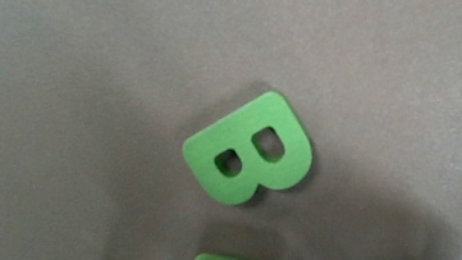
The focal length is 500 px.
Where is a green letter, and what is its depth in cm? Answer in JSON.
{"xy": [229, 137], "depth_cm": 12.9}
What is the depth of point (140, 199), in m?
0.141
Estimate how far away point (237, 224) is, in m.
0.142
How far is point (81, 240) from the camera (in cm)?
14.4
